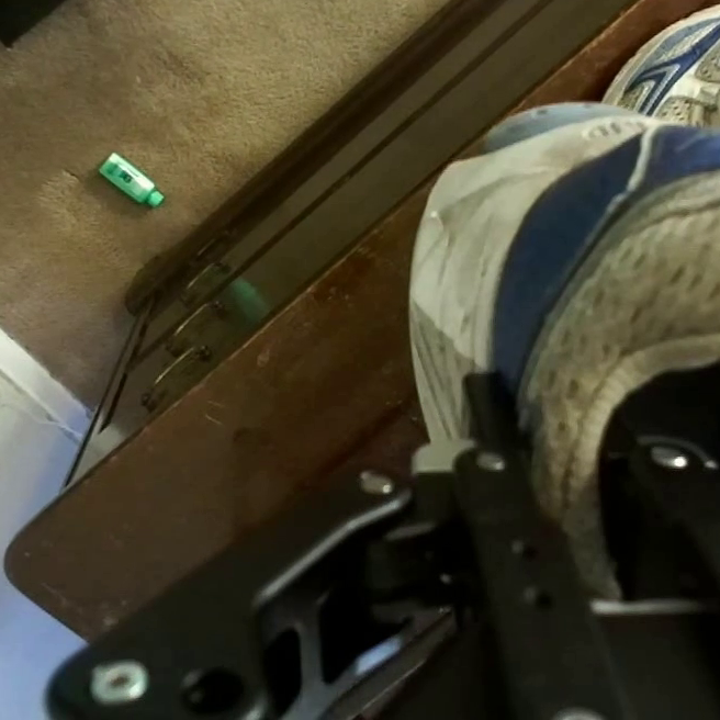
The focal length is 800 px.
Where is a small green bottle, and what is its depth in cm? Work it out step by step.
Pixel: (130, 181)
Opposite edges: (104, 160), (161, 205)
Size in pixels = sqrt((161 - 104)**2 + (205 - 160)**2) = 73 px
Actual size ~ 10.5 cm
Distance = focal length * actual size / size in pixels = 800 * 10.5 / 73 = 115.1 cm
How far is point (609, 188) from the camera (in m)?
0.139
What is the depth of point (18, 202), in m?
1.237
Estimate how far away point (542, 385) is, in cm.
13.4
